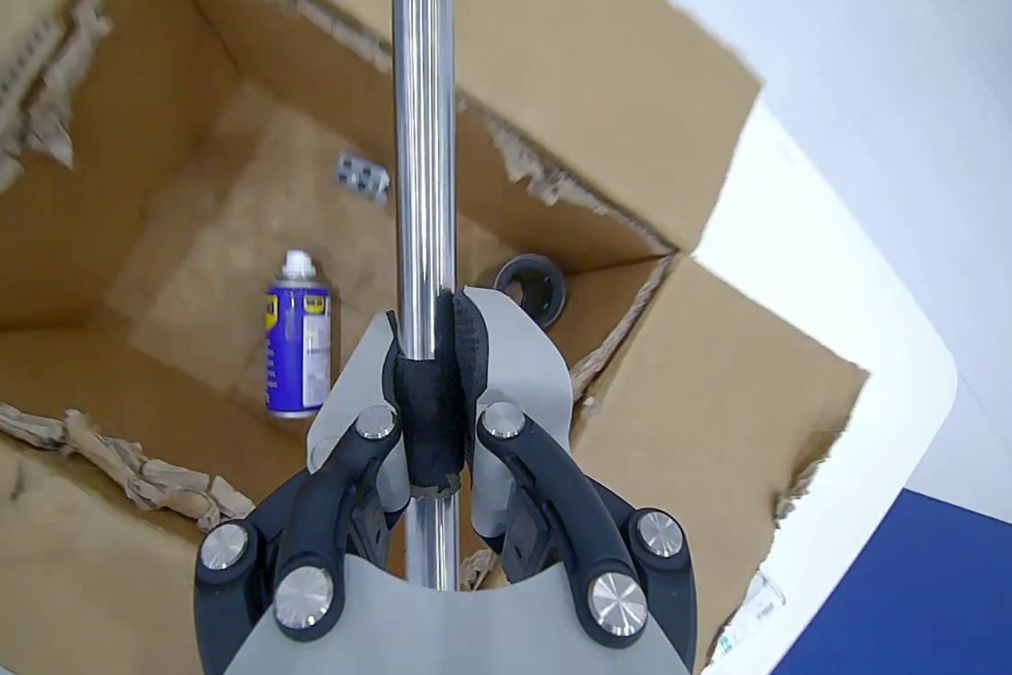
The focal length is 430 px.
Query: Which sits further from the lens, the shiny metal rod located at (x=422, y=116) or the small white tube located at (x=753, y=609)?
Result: the small white tube
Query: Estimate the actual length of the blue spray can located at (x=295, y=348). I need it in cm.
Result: ~11.7 cm
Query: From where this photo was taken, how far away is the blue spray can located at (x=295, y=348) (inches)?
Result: ~11.7 in
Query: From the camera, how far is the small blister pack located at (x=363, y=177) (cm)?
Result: ~32.9 cm
